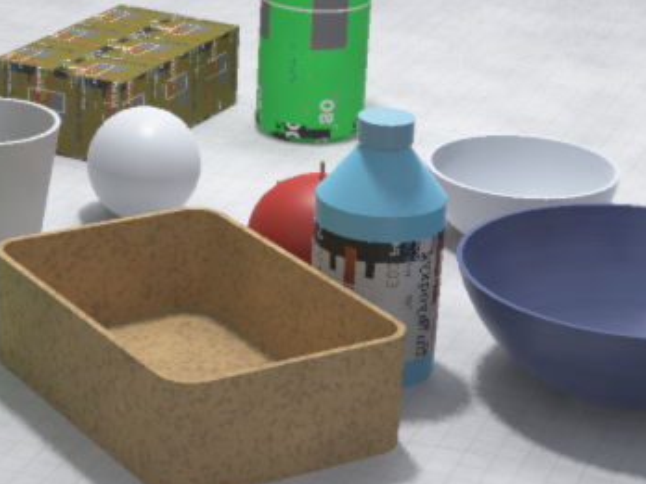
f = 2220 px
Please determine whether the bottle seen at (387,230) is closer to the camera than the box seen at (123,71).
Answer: yes
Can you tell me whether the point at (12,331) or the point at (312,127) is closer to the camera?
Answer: the point at (12,331)
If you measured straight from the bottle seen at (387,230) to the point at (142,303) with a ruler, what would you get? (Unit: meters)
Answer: 0.17 m
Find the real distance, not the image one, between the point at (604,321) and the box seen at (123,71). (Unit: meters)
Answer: 0.40 m
